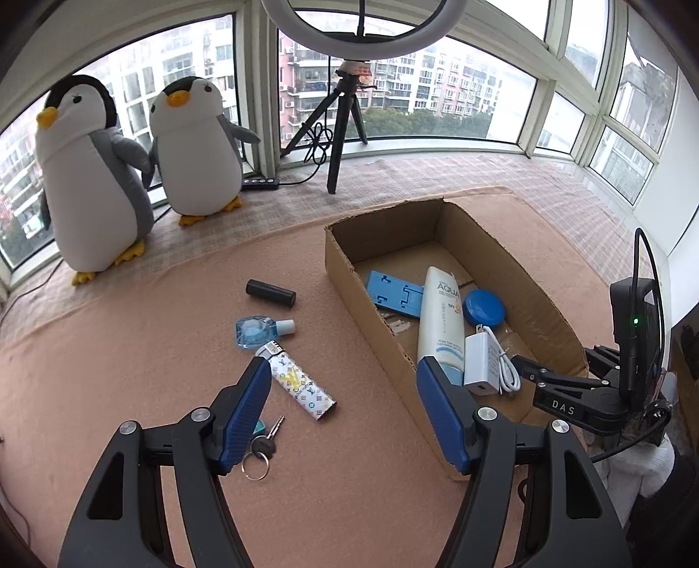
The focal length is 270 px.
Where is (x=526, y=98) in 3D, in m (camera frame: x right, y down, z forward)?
(0.606, -0.641, 0.565)

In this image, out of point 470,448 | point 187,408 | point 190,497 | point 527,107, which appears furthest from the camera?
point 527,107

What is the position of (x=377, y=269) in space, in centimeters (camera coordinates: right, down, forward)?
(3.7, -2.3, 29.6)

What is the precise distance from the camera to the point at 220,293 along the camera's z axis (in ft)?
0.884

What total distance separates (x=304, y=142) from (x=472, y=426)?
0.512 m

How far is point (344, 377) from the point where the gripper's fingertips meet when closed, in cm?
10.2

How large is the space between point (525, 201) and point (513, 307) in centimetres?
35.5

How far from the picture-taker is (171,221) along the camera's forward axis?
0.350 meters

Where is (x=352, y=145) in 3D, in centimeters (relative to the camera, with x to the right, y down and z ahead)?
(1.7, -29.7, 49.4)

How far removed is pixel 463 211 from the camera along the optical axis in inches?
11.17

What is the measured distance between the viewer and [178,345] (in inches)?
8.95

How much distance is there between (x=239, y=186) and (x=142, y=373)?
286 millimetres

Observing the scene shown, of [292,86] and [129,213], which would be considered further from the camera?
[292,86]

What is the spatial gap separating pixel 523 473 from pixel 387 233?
0.291 meters

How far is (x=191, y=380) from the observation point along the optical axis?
207 millimetres

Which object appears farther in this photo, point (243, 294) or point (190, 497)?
point (243, 294)

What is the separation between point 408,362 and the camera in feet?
0.554

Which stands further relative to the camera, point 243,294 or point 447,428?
point 243,294

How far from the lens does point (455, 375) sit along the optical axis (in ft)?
0.635

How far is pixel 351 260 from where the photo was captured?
294 mm

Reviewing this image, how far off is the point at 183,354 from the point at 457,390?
9.46 inches

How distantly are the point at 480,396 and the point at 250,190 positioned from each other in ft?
1.400

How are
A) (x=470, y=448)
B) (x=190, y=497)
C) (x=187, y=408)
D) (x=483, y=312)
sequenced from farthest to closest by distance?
(x=483, y=312)
(x=187, y=408)
(x=470, y=448)
(x=190, y=497)

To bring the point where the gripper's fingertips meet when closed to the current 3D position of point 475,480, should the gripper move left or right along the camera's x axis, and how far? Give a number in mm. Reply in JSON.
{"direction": "right", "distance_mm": 32}

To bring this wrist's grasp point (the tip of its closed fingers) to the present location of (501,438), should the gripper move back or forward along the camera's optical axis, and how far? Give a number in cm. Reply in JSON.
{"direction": "back", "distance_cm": 7.2}

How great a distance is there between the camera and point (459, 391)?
0.084 meters

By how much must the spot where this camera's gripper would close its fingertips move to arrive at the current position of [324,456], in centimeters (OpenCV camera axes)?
(-1.5, 9.4, 5.0)
